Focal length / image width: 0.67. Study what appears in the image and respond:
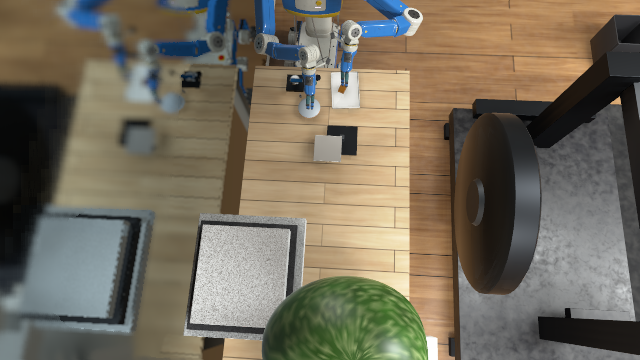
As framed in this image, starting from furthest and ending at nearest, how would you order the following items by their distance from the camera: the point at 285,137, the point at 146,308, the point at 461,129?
the point at 461,129, the point at 285,137, the point at 146,308

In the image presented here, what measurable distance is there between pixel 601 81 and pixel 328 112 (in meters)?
1.230

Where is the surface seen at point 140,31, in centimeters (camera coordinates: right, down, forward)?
(-45.5, -37.7, 109.9)

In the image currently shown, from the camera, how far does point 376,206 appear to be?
2.032 metres

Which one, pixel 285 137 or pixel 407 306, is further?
pixel 285 137

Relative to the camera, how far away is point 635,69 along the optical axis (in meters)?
1.854

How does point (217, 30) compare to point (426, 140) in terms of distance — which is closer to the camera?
point (217, 30)

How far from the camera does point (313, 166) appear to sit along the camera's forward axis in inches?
82.56

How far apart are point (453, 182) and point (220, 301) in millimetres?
1859

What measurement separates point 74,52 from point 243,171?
50.64 inches

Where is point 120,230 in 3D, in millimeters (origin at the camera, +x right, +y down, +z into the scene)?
(-481, 122, 1045)

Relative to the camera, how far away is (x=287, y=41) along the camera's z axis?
3160mm

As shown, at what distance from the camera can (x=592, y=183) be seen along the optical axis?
2.607 meters

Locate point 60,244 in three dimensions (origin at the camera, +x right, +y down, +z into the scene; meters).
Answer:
(-0.492, 0.122, 0.822)

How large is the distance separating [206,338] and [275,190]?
714 mm

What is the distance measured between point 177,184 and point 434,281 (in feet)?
5.955

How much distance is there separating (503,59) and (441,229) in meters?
1.317

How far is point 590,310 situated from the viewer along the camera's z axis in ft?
7.406

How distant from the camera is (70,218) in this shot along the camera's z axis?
33.41 inches

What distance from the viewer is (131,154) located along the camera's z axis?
3.550ft

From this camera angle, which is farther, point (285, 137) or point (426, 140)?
point (426, 140)

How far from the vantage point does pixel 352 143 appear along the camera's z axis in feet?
6.931

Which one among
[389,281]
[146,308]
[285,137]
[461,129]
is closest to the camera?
[146,308]
